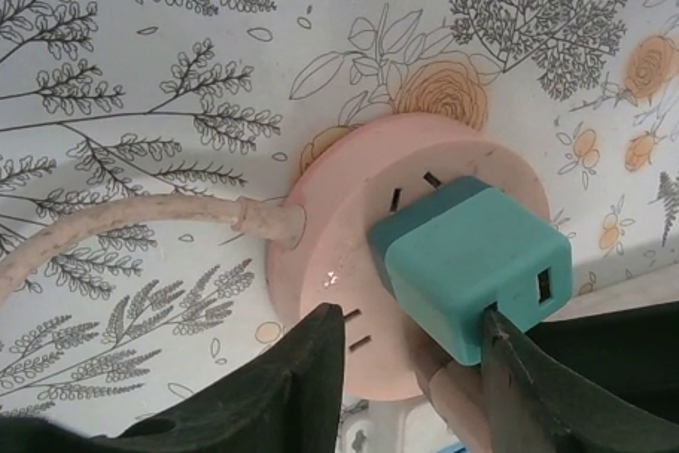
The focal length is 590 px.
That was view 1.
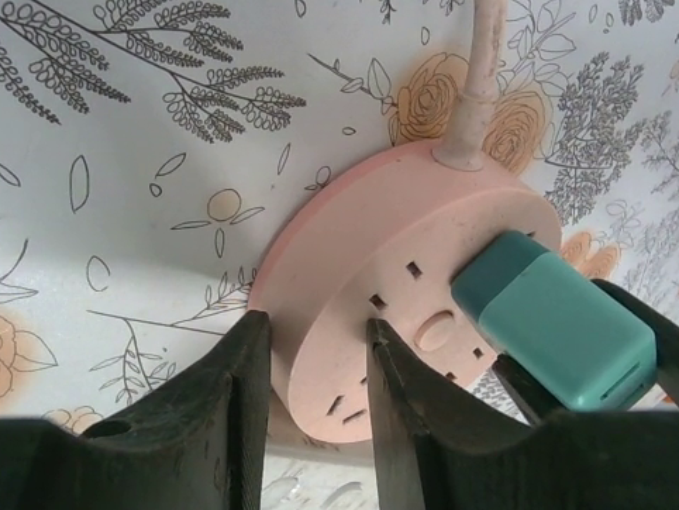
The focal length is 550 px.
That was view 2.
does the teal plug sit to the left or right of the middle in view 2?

right

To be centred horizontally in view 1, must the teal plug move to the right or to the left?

left

